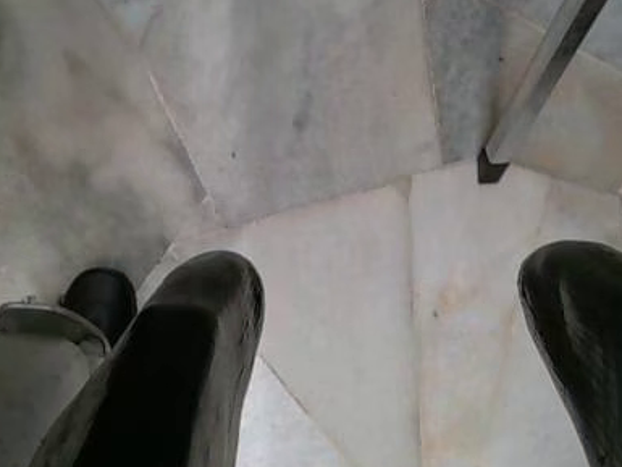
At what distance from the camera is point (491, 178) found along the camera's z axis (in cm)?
66.5

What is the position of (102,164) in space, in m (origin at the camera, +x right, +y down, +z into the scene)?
(-0.197, -0.065, 0.612)

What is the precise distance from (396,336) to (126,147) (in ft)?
1.05

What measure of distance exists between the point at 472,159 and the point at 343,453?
321 millimetres

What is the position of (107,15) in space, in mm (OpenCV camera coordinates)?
(-192, -205, 608)

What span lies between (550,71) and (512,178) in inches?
5.86

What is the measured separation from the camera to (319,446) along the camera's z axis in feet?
2.15

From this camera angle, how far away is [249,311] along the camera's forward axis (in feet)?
0.30

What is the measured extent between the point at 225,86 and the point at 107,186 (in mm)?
147

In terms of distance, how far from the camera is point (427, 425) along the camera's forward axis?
0.67 metres

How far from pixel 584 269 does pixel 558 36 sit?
488mm

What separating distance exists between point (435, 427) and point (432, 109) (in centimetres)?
32.0

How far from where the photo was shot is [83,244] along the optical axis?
2.008ft

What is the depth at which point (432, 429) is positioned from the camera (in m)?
0.67

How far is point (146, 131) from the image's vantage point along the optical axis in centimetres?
61.7

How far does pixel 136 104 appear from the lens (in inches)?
24.20

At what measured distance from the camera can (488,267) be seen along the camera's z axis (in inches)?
26.39

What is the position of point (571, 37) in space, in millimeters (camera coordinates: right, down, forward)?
(200, -150, 507)
